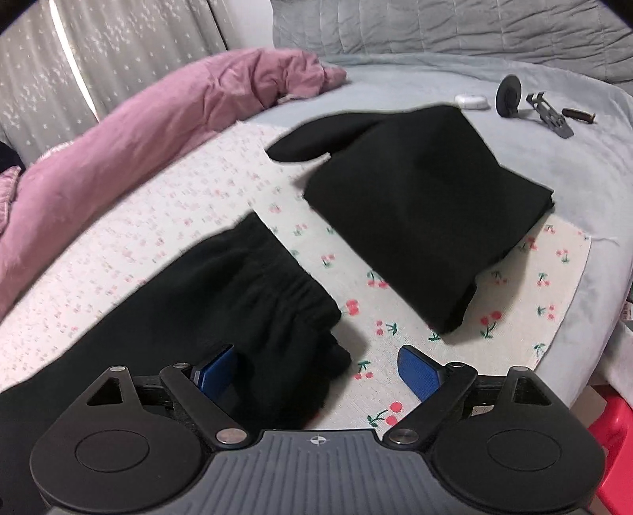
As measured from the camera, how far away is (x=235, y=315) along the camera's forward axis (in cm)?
15.5

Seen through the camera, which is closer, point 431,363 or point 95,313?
point 431,363

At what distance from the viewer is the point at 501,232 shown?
0.484 ft

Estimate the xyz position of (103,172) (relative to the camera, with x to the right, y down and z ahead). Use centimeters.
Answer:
(-49.6, -24.1, 50.4)

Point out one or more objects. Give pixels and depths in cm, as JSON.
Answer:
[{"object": "folded black garment", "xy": [427, 206], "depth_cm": 15.2}]

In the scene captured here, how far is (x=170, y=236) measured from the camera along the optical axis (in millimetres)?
331

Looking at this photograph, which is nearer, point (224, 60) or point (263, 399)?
point (263, 399)

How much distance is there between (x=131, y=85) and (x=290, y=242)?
2.36 meters

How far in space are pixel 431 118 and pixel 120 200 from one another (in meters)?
0.68

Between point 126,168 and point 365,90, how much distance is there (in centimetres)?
59.0

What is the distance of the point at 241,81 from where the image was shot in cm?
62.2

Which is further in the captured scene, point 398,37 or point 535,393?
point 398,37

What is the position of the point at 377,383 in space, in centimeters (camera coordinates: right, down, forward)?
(2.9, 5.4, 14.4)

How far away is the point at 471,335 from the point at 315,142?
0.21m

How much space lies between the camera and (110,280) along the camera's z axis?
30.8cm

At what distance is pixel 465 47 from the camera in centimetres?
51.6

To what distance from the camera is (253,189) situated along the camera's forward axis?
348mm

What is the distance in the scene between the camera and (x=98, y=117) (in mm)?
1485
